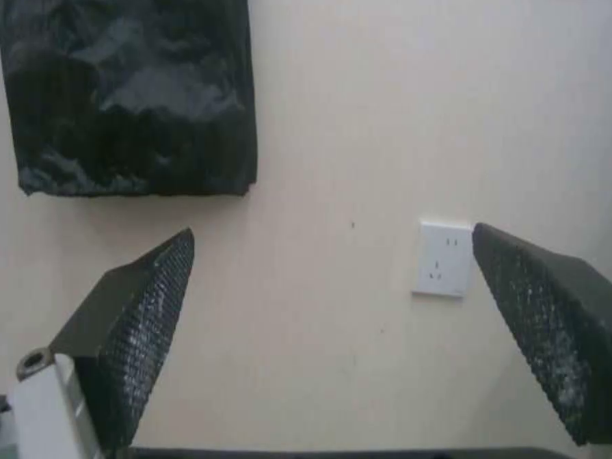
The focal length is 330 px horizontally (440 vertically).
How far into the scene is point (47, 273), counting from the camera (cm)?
Approx. 52.4 centimetres.
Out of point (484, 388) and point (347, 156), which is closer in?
Point (347, 156).
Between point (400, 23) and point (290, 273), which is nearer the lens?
Point (400, 23).
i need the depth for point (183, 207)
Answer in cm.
Approx. 51.4 centimetres.
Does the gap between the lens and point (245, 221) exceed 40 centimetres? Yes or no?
Yes.
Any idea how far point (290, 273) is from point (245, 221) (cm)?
Approx. 9.5 centimetres.
